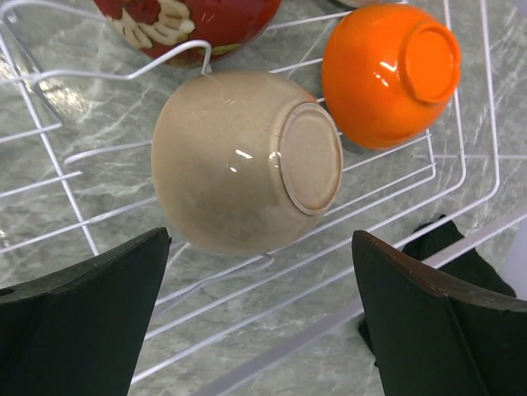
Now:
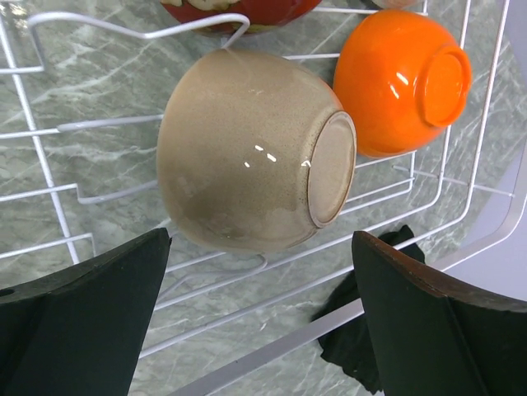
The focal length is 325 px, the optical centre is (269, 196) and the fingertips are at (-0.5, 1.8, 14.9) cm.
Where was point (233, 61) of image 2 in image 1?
[207, 81]
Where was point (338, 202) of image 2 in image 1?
[330, 190]
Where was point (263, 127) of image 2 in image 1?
[230, 129]
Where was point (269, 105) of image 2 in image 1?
[234, 109]
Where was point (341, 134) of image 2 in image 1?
[316, 124]
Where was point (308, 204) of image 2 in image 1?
[287, 192]
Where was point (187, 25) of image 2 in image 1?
[158, 59]
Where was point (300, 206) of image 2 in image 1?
[281, 195]
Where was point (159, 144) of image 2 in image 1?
[152, 164]
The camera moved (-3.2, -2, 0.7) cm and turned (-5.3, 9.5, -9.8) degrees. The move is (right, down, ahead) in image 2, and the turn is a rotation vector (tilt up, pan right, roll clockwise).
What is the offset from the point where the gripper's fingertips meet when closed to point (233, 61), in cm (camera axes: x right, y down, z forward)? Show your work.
In image 1: (207, 81)
Lens distortion: small
Without the rotation = (207, 81) rotated by (5.3, -9.5, 9.8) degrees = (171, 26)
Parallax in x = 171 − 233 = -62 px
Pixels from centre = 171 − 269 = -98 px
Depth = (focal length × move right − pixels from centre × move ahead) ÷ parallax = (325 × (-3.2) − (-98) × 0.7) ÷ (-62) = (-1040 − (-68.6)) ÷ (-62) = -971.4 ÷ (-62) = 15.7 cm
Right of the camera = (x − centre x) × depth ÷ focal length = (233 − 269) × 15.7 ÷ 325 = -1.7 cm
Down from the camera = (y − centre y) × depth ÷ focal length = (61 − 196) × 15.7 ÷ 325 = -6.5 cm
From the fingertips = (right, down, depth) − fingertips = (-1.7, -6.5, 15.7) − (-0.5, 1.8, 14.9) = (-1.2, -8.3, 0.8) cm
Between the fingers? no
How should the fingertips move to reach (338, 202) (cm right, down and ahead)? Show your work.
In image 1: (330, 190)
Lens distortion: small
Without the rotation = (330, 190) rotated by (5.3, -9.5, 9.8) degrees = (278, 166)
Parallax in x = 278 − 338 = -60 px
Pixels from centre = 278 − 269 = 9 px
Depth = (focal length × move right − pixels from centre × move ahead) ÷ parallax = (325 × (-3.2) − 9 × 0.7) ÷ (-60) = (-1040 − 6.3) ÷ (-60) = -1046.3 ÷ (-60) = 17.4 cm
Right of the camera = (x − centre x) × depth ÷ focal length = (338 − 269) × 17.4 ÷ 325 = 3.7 cm
Down from the camera = (y − centre y) × depth ÷ focal length = (202 − 196) × 17.4 ÷ 325 = 0.3 cm
From the fingertips = (right, down, depth) − fingertips = (3.7, 0.3, 17.4) − (-0.5, 1.8, 14.9) = (4.2, -1.5, 2.5) cm
Between the fingers? no
